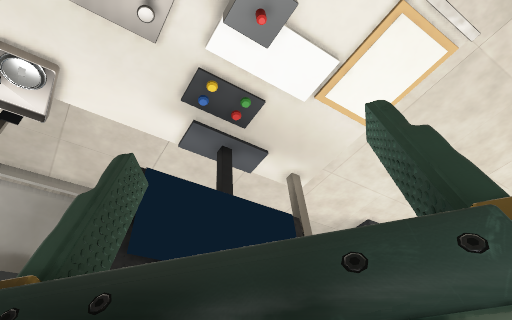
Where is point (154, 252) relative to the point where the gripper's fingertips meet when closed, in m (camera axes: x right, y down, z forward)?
(-0.198, 0.190, 0.471)

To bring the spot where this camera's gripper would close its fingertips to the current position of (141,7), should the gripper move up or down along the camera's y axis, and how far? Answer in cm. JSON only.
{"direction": "up", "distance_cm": 30.5}

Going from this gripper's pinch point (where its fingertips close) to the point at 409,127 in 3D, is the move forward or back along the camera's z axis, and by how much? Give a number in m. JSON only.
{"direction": "back", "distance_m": 0.038}

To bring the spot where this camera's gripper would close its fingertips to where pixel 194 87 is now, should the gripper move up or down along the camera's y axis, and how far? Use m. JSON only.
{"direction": "up", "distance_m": 0.179}

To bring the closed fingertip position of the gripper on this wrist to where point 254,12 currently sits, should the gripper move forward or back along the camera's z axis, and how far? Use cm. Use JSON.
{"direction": "forward", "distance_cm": 46.9}

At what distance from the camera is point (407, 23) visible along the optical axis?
2.374 ft

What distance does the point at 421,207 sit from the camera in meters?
0.101

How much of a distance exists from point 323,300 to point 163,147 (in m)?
2.165

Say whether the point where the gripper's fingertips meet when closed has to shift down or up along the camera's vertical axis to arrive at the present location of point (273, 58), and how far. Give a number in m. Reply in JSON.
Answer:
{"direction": "up", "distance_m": 0.238}

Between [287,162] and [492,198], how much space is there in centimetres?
97.9

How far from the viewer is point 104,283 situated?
6.7cm

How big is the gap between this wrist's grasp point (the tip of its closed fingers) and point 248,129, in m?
0.791

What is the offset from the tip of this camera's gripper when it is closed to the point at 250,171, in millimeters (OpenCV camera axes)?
(-15, 45, 901)

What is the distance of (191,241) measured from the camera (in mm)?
686

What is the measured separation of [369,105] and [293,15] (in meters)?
0.642

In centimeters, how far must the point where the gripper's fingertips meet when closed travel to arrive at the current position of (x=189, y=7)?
63.1

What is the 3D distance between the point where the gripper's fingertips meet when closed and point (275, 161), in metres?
0.899

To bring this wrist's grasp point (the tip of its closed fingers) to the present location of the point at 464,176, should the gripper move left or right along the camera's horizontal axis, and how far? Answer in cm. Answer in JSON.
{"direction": "right", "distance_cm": 6.1}

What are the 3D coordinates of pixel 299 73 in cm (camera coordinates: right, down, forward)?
(11.0, -21.8, 79.3)

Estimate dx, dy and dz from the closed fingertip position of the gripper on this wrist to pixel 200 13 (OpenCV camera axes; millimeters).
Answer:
(-118, -314, 535)
